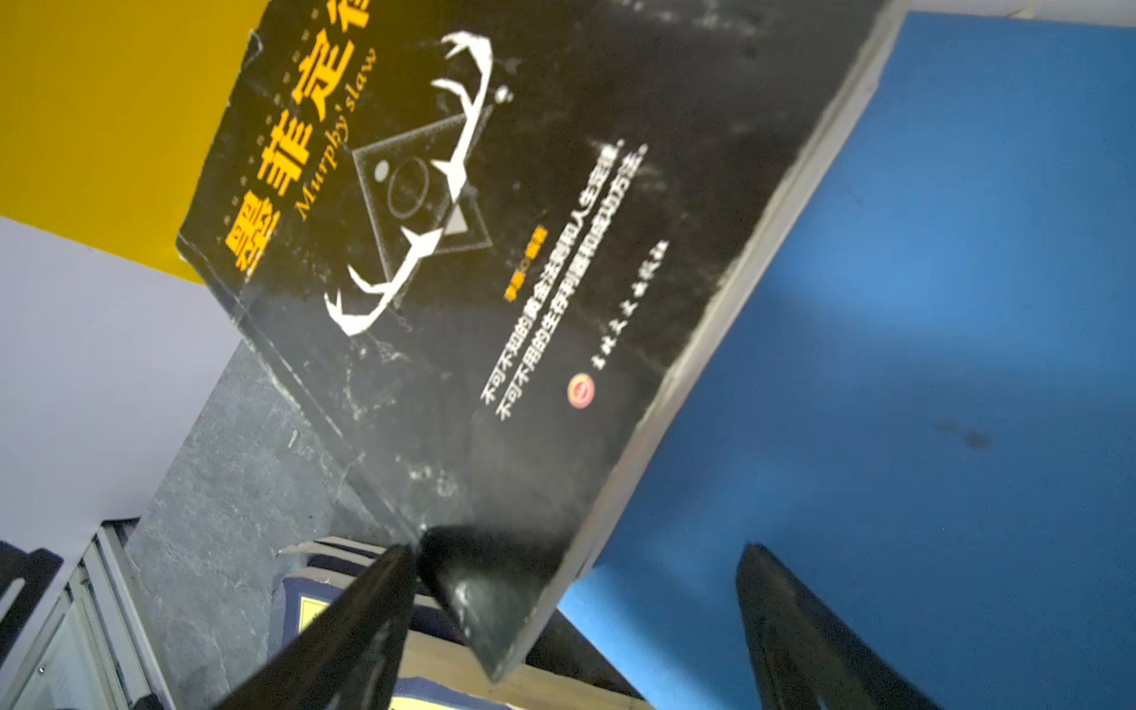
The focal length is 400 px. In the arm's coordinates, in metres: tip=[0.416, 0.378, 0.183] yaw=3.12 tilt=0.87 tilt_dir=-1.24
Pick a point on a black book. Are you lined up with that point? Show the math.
Black book: at (491, 246)
Going straight down, the gripper lands at: (569, 570)
Gap right in the picture: about -0.011 m
Gap up in the picture: about 0.072 m
Picture right, in the arm's axes = (cos(yaw), sin(yaw)) = (cos(3.12), sin(3.12)) = (-1.000, 0.022)
Picture up, in the arm's axes = (-sin(yaw), cos(yaw)) = (-0.022, -1.000)
Move = gap right * picture right + gap up * picture up = -0.011 * (-1.000, 0.022) + 0.072 * (-0.022, -1.000) = (0.009, -0.072) m
Goal = tip + move = (0.416, 0.378) + (0.009, -0.072) = (0.425, 0.306) m
Length of the move = sqrt(0.009^2 + (-0.072)^2) = 0.073 m
Lined up (within 0.02 m)? 0.073 >= 0.02, so no
